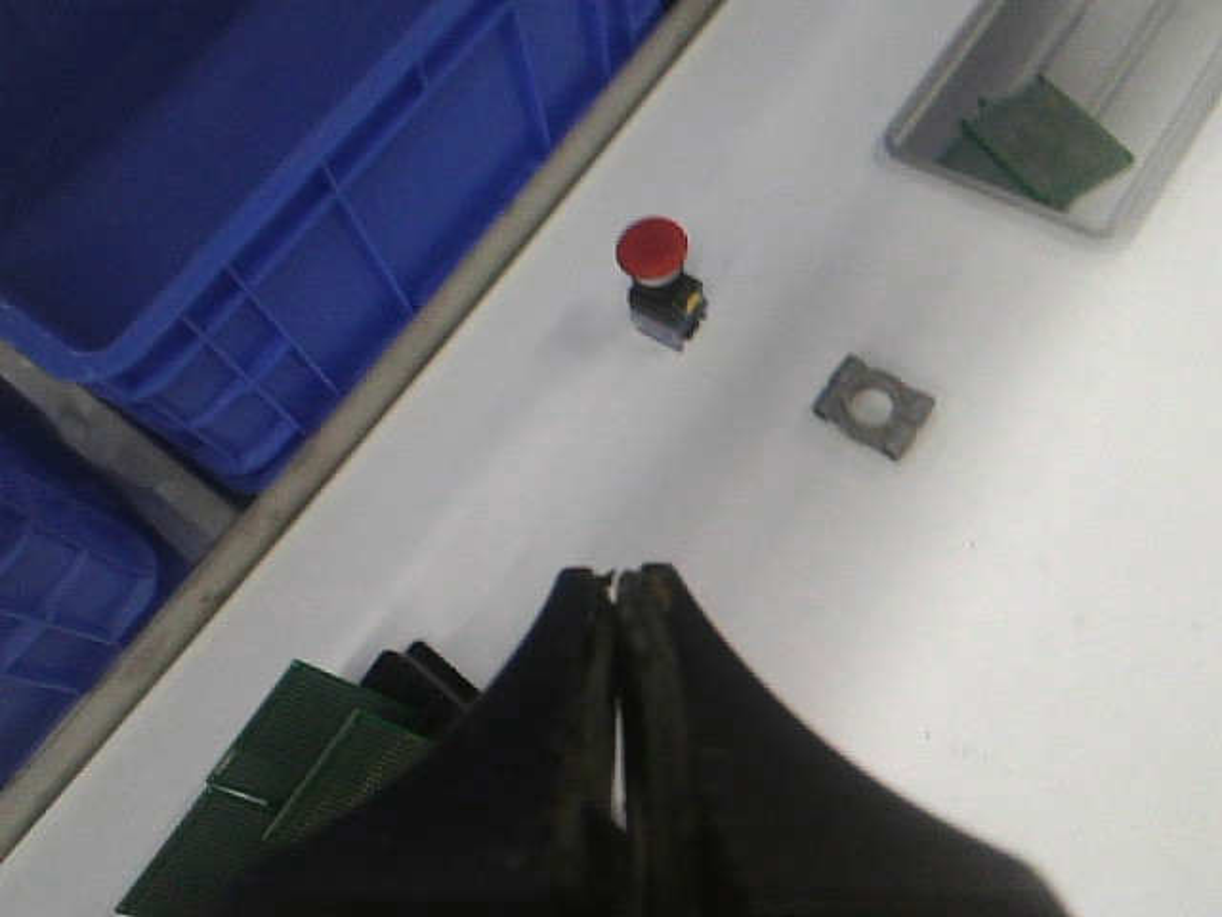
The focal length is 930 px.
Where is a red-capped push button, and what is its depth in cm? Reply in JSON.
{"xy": [652, 249], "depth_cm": 48.7}
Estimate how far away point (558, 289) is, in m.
0.583
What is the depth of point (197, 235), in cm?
60.6
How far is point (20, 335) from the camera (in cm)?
40.0
